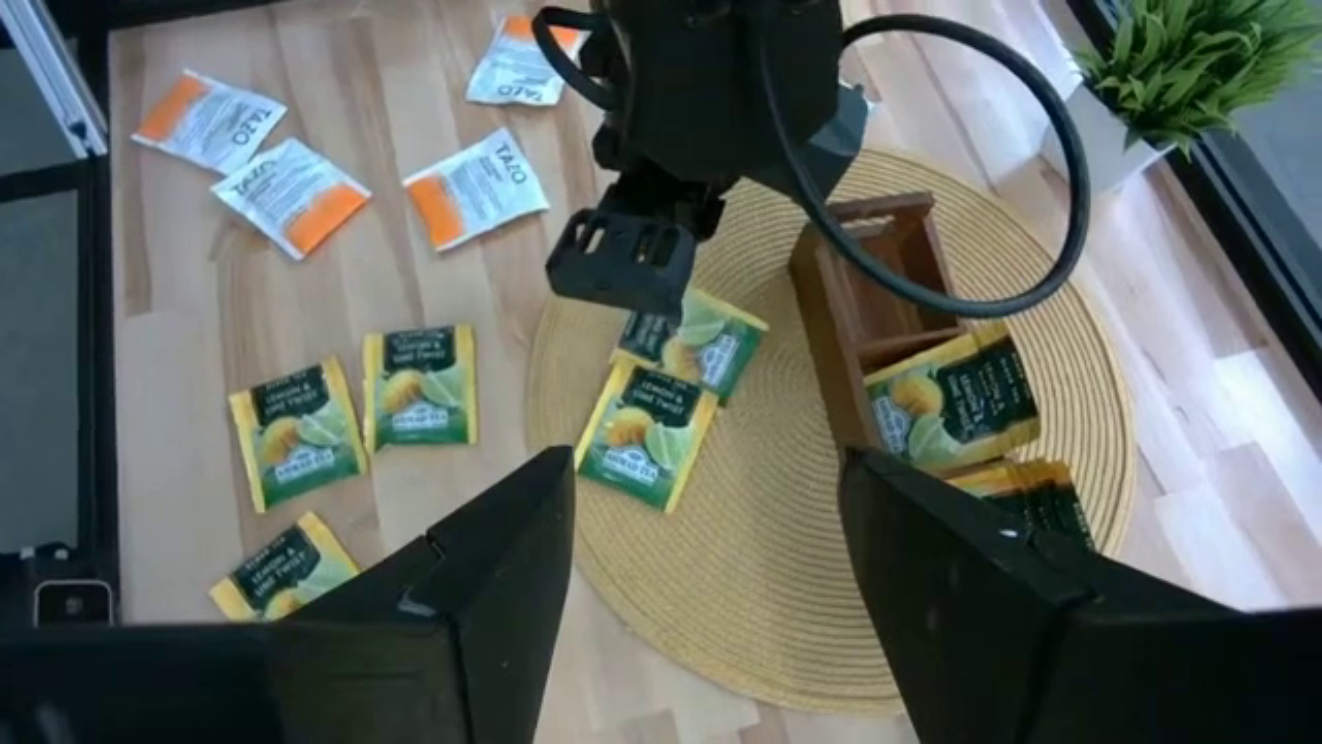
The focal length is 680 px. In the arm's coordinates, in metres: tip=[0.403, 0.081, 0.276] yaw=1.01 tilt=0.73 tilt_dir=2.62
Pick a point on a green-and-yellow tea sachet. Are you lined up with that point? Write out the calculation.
Green-and-yellow tea sachet: at (641, 443)
Going straight down, the gripper lands at: (690, 581)
Offset right in the image ≈ -0.028 m
Offset up in the image ≈ 0.077 m
Image right, in the arm's axes = (cos(yaw), sin(yaw)) = (cos(1.01), sin(1.01)) = (0.532, 0.847)
Image up, in the arm's axes = (-sin(yaw), cos(yaw)) = (-0.847, 0.532)
Move = offset right * image right + offset up * image up = -0.028 * (0.532, 0.847) + 0.077 * (-0.847, 0.532) = (-0.080, 0.017) m
Target = tip + move = (0.403, 0.081) + (-0.080, 0.017) = (0.323, 0.098) m
Length of the move = sqrt((-0.080)^2 + 0.017^2) = 0.082 m
Lined up (within 0.02 m)? 0.082 >= 0.02, so no
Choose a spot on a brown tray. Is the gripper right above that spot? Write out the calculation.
Brown tray: at (870, 329)
Going straight down, the gripper lands at: (690, 581)
Offset right in the image ≈ 0.110 m
Offset up in the image ≈ 0.146 m
Image right, in the arm's axes = (cos(yaw), sin(yaw)) = (cos(1.01), sin(1.01)) = (0.532, 0.847)
Image up, in the arm's axes = (-sin(yaw), cos(yaw)) = (-0.847, 0.532)
Move = offset right * image right + offset up * image up = 0.110 * (0.532, 0.847) + 0.146 * (-0.847, 0.532) = (-0.065, 0.171) m
Target = tip + move = (0.403, 0.081) + (-0.065, 0.171) = (0.338, 0.252) m
Length of the move = sqrt((-0.065)^2 + 0.171^2) = 0.183 m
Lined up (within 0.02 m)? 0.183 >= 0.02, so no
